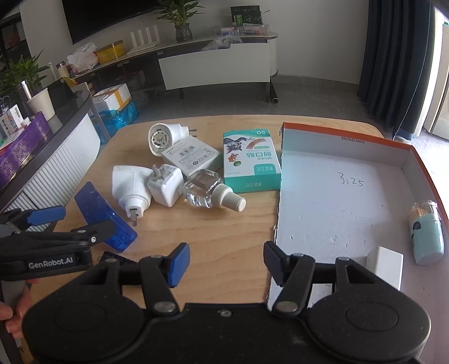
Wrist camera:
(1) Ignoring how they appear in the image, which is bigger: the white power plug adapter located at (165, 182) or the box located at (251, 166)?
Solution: The box.
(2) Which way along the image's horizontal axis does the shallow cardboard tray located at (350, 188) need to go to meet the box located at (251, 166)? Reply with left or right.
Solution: Left.
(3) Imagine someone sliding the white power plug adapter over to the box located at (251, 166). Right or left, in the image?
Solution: Right.
